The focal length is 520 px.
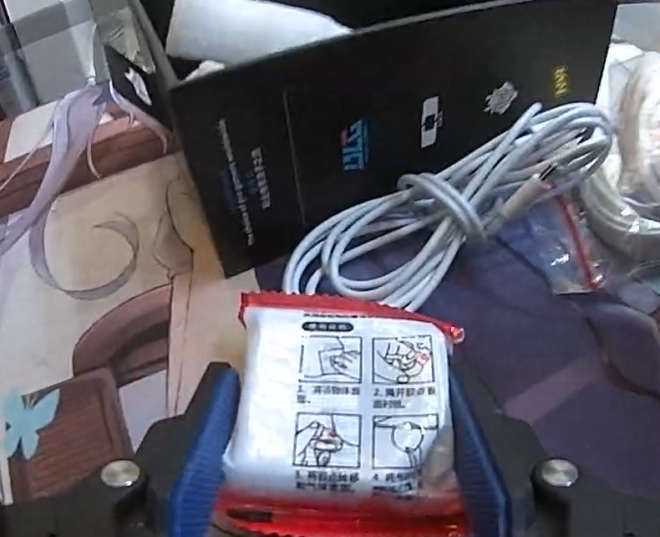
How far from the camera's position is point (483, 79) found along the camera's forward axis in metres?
0.163

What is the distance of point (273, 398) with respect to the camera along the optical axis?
4.46 inches

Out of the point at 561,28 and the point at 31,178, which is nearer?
the point at 561,28

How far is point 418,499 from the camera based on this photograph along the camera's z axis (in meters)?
0.102

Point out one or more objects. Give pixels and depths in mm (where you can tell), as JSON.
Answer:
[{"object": "white roll", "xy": [254, 29], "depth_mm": 154}, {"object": "open black box", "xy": [396, 113], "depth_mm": 156}, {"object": "tabletop", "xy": [638, 381], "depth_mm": 135}, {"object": "white packet", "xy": [346, 422], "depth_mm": 109}, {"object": "coiled grey cable", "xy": [454, 205]}]

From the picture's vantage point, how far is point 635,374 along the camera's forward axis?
137 mm

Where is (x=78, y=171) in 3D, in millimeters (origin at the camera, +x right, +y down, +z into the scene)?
(-123, -46, 225)

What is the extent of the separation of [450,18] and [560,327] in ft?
0.335

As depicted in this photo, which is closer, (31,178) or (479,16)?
(479,16)

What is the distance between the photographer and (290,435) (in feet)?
0.352

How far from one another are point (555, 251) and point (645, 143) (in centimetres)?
7.9

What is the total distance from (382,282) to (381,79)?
62 millimetres

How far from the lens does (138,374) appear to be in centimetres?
15.3

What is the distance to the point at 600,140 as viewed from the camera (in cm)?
15.5

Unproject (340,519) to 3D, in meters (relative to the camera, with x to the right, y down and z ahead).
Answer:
(0.002, 0.056, 0.104)

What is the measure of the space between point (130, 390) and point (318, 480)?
0.076m

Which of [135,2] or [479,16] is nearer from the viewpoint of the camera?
[479,16]

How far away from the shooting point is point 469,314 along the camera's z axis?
0.518 feet
